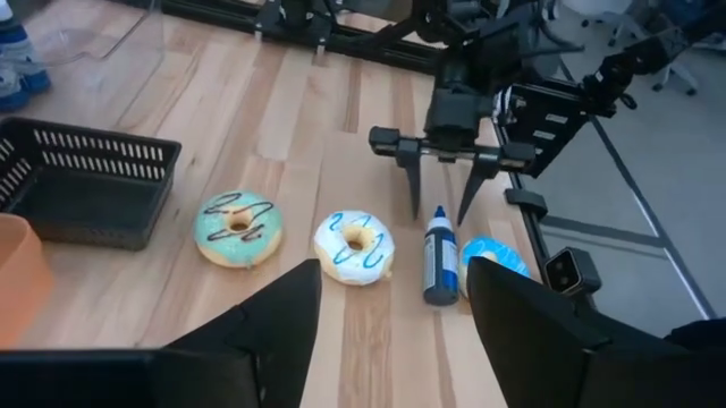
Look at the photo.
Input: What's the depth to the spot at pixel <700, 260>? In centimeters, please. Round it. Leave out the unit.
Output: 186
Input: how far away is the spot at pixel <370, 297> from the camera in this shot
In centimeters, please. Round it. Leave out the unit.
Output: 37
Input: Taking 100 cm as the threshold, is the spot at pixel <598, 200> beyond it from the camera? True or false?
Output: true
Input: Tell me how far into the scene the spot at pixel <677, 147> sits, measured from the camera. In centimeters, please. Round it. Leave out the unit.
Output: 262
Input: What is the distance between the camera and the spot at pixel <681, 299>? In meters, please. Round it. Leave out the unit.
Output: 1.66
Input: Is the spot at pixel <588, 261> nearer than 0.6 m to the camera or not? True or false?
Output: true
